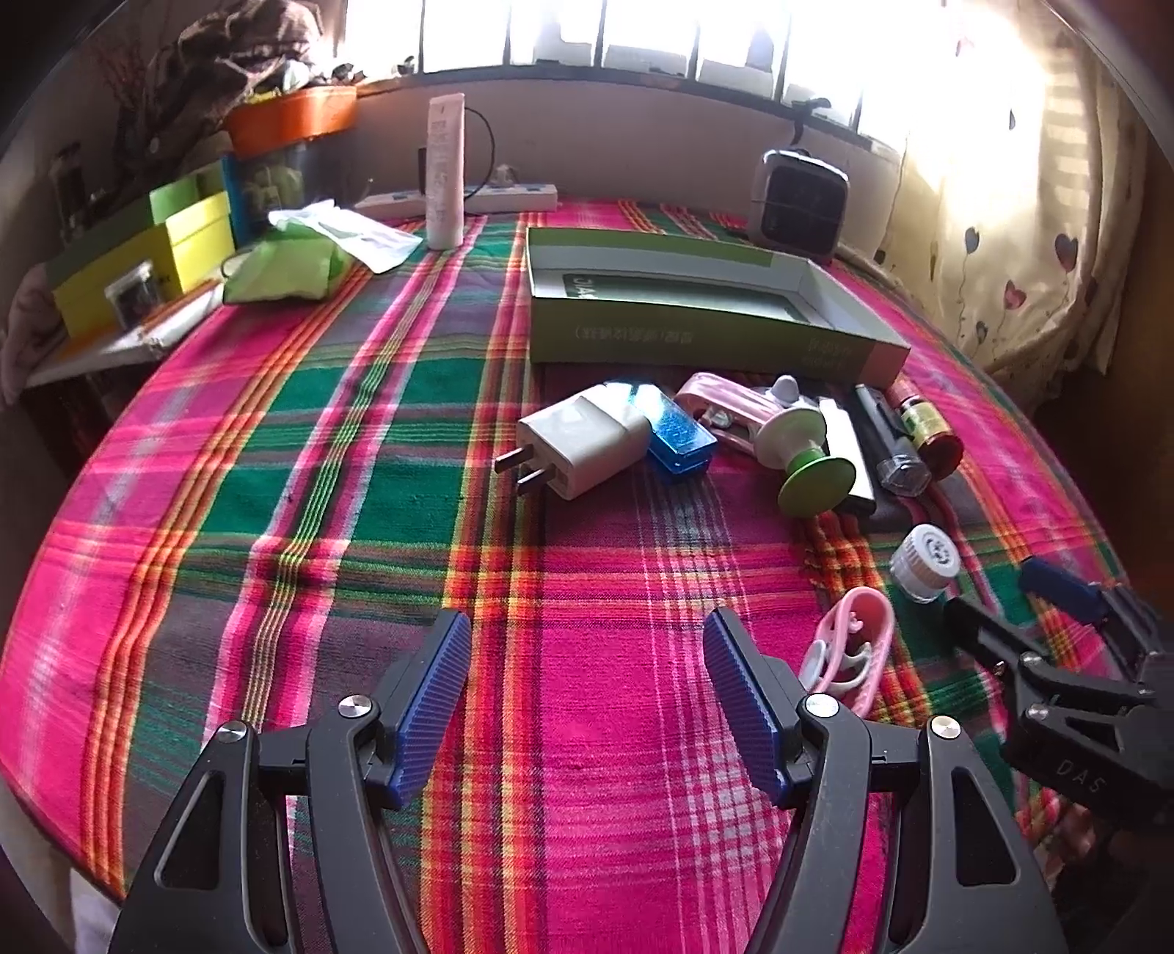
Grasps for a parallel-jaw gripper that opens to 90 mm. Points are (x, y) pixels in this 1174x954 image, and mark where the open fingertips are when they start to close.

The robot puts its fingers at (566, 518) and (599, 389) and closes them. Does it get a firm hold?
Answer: Yes

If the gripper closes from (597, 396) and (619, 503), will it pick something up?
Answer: Yes

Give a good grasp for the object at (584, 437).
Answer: [[506, 409], [618, 545]]

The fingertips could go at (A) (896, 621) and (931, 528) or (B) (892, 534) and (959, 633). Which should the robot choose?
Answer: A

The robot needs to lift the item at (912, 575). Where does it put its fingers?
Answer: [[861, 529], [966, 597]]

